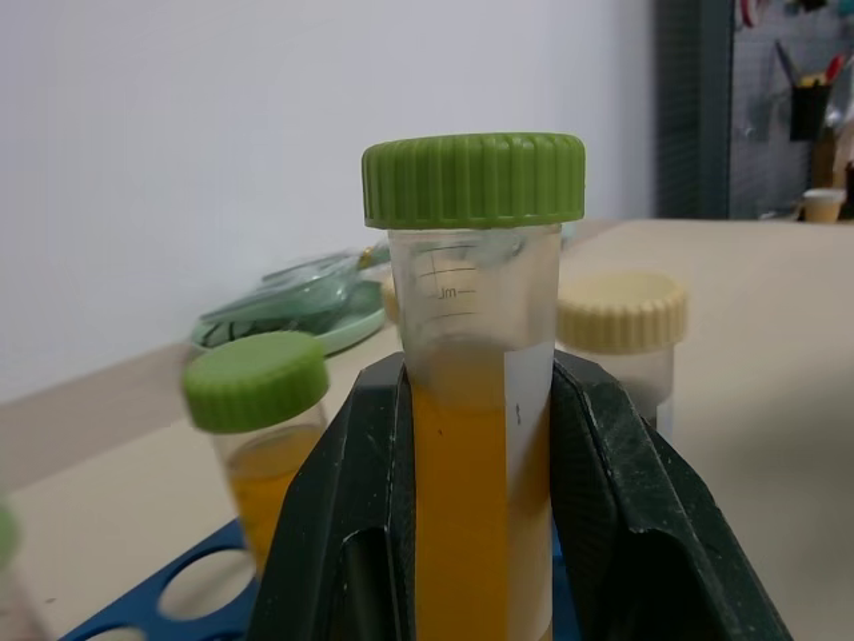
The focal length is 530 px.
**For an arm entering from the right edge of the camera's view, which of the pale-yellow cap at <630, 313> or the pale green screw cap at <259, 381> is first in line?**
the pale-yellow cap

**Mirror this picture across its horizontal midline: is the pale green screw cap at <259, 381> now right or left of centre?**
left

